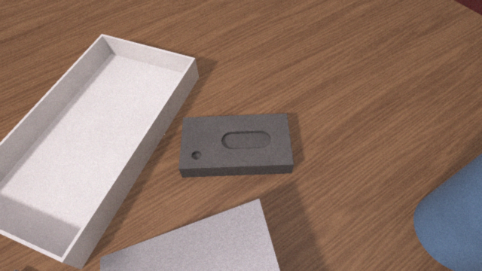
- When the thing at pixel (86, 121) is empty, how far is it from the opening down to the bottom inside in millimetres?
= 24
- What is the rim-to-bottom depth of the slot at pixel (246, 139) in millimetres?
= 4
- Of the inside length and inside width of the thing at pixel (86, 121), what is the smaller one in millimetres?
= 103
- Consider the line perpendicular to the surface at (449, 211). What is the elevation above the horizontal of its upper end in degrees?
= 0
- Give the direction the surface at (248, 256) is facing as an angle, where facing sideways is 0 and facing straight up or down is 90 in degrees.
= 71
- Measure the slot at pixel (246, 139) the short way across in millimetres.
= 17
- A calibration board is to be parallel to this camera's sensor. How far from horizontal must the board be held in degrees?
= 33
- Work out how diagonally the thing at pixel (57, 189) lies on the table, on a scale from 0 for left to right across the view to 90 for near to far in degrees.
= 69
